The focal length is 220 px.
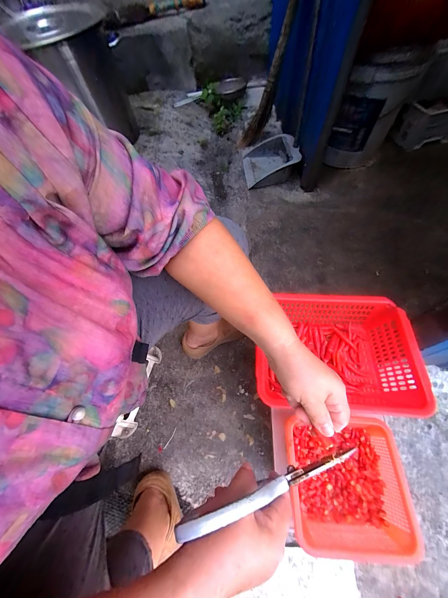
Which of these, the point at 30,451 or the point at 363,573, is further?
the point at 363,573

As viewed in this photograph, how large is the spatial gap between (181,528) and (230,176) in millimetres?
1316

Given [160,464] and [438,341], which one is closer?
[438,341]

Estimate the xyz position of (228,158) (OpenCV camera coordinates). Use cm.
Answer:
(2.7, -79.8, 126.3)

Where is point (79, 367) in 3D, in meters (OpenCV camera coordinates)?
(-0.124, 0.059, 0.191)

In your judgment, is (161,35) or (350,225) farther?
(161,35)

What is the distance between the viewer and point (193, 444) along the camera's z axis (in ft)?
2.013

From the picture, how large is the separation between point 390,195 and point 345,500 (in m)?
1.064

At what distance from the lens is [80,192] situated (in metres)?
0.169

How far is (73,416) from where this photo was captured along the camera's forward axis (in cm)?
18.9

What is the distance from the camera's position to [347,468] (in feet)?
1.268

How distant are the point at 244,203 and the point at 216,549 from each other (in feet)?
3.652

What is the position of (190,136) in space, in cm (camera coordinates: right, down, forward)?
(-20.1, -96.6, 132.0)

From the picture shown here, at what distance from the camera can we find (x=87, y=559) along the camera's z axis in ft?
0.836

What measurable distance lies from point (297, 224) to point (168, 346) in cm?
73.6

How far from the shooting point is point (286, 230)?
37.57 inches

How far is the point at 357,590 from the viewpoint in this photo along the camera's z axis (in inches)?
19.09

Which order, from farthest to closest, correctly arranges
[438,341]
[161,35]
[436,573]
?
[161,35] > [436,573] > [438,341]

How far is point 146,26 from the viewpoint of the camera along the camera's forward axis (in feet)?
4.151

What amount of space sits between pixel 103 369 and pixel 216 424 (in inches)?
20.74

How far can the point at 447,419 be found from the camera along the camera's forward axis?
615mm

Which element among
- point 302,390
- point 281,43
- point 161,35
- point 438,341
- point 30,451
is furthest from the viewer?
point 161,35

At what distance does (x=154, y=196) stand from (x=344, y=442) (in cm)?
49.3
